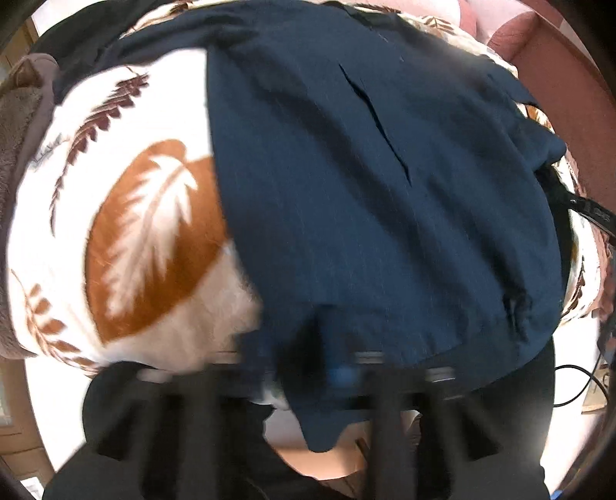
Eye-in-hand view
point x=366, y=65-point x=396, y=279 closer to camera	point x=396, y=279
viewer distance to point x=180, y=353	10.6 cm
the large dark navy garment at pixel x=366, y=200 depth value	13.1 cm
